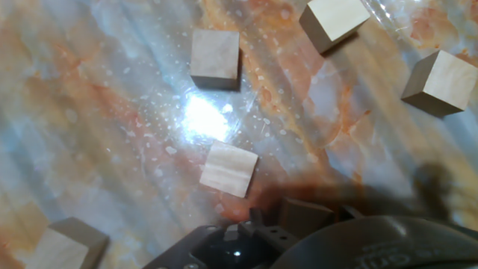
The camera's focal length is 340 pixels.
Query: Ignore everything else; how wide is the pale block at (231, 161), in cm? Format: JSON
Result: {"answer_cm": 3.0}
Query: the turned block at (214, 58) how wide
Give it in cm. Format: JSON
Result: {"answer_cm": 2.9}
